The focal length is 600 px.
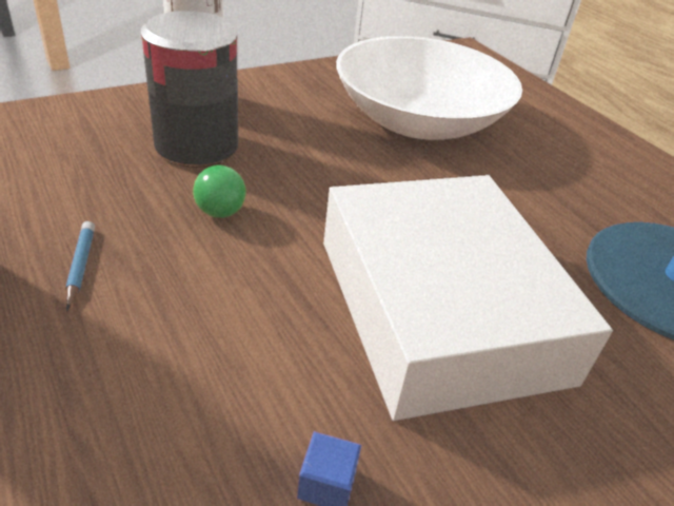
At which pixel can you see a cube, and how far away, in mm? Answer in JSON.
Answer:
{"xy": [329, 471], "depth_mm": 291}

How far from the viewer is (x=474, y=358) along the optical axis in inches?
12.83

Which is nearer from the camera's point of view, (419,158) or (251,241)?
(251,241)

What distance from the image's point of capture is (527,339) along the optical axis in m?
0.33

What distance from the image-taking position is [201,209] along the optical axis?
45.8 centimetres

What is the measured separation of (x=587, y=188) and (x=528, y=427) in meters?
0.29

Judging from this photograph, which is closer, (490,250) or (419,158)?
(490,250)

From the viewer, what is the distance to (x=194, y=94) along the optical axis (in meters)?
0.47

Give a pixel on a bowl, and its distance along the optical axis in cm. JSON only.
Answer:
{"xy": [427, 85], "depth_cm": 66.8}

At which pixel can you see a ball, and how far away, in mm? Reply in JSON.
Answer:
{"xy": [219, 191], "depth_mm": 445}

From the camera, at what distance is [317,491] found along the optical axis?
0.967ft

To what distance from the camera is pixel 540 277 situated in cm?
37.3

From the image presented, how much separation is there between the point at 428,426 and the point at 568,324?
9.9 centimetres

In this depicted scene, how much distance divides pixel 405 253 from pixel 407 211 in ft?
0.15

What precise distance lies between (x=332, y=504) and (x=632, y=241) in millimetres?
333

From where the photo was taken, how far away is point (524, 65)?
1848mm

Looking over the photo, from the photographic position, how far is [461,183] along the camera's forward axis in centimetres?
44.6

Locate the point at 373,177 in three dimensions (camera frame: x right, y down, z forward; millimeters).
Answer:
(32, -67, 537)

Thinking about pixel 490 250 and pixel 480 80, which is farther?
pixel 480 80

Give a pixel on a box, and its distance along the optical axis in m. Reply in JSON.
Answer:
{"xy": [456, 295], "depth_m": 0.353}

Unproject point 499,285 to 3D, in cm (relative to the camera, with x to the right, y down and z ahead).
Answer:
(9.8, 1.9, 36.4)
